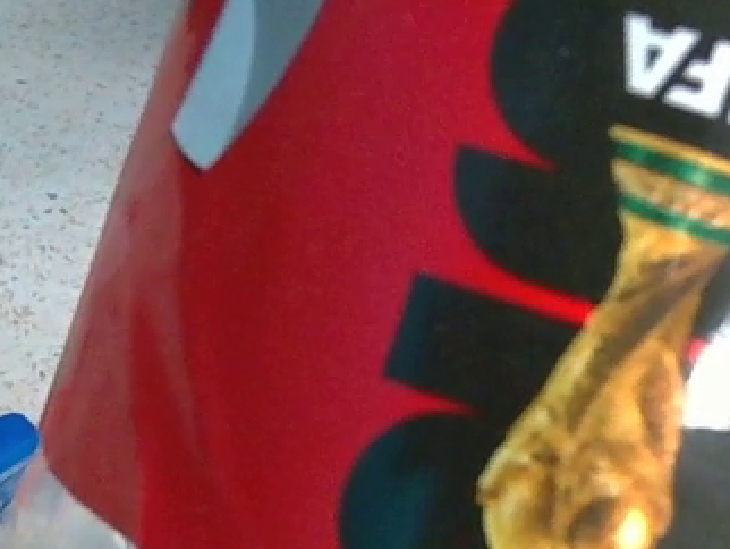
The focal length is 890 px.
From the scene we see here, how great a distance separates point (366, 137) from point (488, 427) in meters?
0.019

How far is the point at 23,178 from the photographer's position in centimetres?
40.1

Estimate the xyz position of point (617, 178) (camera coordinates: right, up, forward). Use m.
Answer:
(0.014, 0.005, 0.050)

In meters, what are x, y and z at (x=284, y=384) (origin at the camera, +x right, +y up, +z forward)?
(-0.005, -0.007, 0.053)

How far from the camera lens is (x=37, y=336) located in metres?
0.357

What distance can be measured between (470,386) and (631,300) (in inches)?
0.41

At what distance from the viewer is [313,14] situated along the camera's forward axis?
0.186ft

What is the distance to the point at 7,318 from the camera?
35.5cm

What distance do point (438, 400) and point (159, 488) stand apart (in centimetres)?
2.0

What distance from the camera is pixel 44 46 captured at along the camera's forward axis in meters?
0.458

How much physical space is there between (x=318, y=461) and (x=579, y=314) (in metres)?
0.018

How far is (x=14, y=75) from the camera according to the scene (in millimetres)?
435

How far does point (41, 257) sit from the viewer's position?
0.380m

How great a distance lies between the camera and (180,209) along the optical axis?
60mm

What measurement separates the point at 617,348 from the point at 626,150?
0.44 inches

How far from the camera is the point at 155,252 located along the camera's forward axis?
0.061 meters

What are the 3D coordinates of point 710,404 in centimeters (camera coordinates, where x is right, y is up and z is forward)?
(2.0, -0.7, 4.9)
